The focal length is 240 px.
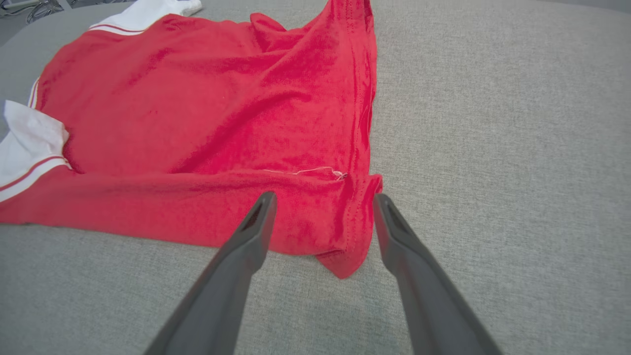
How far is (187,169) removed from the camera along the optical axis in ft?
0.680

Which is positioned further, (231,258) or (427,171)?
(427,171)

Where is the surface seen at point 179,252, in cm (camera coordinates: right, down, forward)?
(-10.6, 6.0, 18.8)

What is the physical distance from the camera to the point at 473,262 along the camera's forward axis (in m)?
0.157

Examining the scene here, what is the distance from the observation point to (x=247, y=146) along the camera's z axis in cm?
20.2

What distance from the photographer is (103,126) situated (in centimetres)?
24.8

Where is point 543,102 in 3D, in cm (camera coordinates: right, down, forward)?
(19.8, -6.4, 20.0)

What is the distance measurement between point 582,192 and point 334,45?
233mm

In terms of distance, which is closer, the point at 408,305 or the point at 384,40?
the point at 408,305

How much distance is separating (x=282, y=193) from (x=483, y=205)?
144mm

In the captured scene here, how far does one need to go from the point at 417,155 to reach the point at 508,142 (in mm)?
73

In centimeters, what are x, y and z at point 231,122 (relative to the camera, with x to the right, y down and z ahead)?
(-6.9, -4.5, 20.4)

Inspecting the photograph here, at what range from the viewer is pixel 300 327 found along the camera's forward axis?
15.9cm

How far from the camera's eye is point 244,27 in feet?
0.906

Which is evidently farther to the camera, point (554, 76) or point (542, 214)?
point (554, 76)

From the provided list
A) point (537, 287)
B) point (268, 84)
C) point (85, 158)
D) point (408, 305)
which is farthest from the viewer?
point (85, 158)

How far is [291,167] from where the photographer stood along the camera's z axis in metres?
0.186

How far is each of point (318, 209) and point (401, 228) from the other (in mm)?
84

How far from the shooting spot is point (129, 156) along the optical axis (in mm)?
225

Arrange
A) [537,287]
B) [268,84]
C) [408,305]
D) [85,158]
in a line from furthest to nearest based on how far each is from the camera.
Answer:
[85,158] > [268,84] > [537,287] > [408,305]

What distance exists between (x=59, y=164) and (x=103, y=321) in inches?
5.87

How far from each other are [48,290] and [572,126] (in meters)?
0.467

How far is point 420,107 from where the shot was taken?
0.210 m
